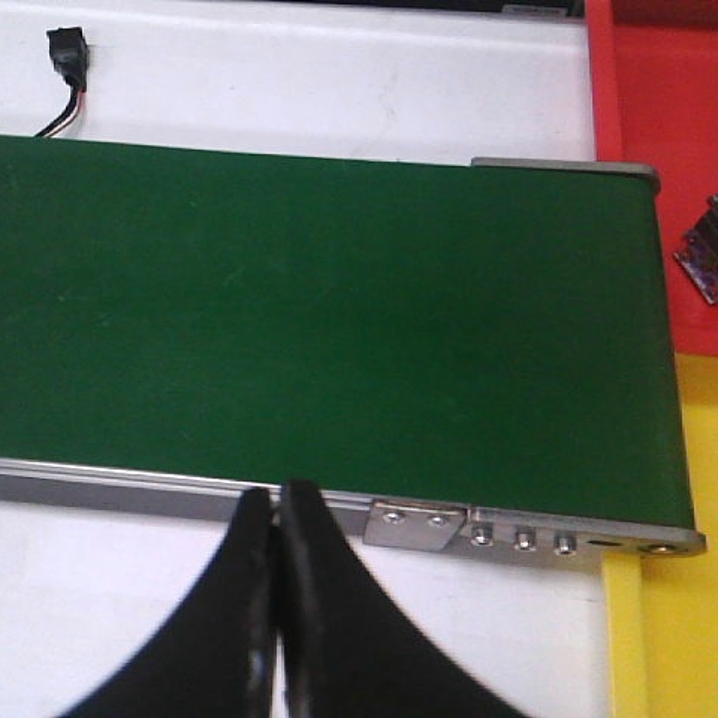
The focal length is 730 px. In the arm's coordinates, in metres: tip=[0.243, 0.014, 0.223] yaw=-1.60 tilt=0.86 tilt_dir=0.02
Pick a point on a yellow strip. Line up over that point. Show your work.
Yellow strip: at (621, 569)
Where the gripper would land: (321, 646)
Offset right in the image ≈ 0.115 m
Offset up in the image ≈ 0.029 m
Image right, in the arm's axes = (cos(yaw), sin(yaw)) = (cos(-1.60), sin(-1.60)) = (-0.029, -1.000)
Image up, in the arm's axes = (-sin(yaw), cos(yaw)) = (1.000, -0.029)
Move = offset right × image right + offset up × image up = 0.115 × (-0.029, -1.000) + 0.029 × (1.000, -0.029) = (0.026, -0.116) m
New position = tip + move = (0.243, 0.014) + (0.026, -0.116) = (0.269, -0.102) m
Length of the move = √(0.026² + (-0.116)²) = 0.119 m
Lined up before moving (within 0.02 m)? 0.119 ≥ 0.02, so no
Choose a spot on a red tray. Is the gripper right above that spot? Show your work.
Red tray: at (675, 63)
Where the gripper would land: (321, 646)
Offset right in the image ≈ 0.216 m
Offset up in the image ≈ 0.314 m
Image right, in the arm's axes = (cos(yaw), sin(yaw)) = (cos(-1.60), sin(-1.60)) = (-0.029, -1.000)
Image up, in the arm's axes = (-sin(yaw), cos(yaw)) = (1.000, -0.029)
Move = offset right × image right + offset up × image up = 0.216 × (-0.029, -1.000) + 0.314 × (1.000, -0.029) = (0.308, -0.225) m
New position = tip + move = (0.243, 0.014) + (0.308, -0.225) = (0.551, -0.211) m
Length of the move = √(0.308² + (-0.225)²) = 0.381 m
Lined up (within 0.02 m)? 0.381 ≥ 0.02, so no
